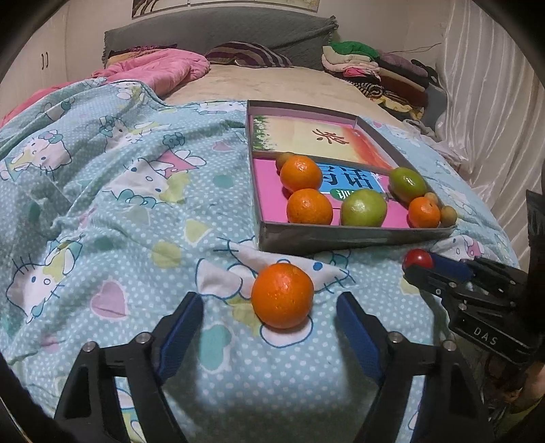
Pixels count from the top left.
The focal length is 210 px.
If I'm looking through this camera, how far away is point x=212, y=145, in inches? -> About 9 in.
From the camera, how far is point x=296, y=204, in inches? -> About 6 in.
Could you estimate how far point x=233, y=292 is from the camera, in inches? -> About 5 in.
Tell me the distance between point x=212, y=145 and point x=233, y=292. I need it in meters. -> About 0.19 m.
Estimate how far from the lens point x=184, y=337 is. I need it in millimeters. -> About 82 mm.
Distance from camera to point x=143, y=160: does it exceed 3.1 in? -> Yes.
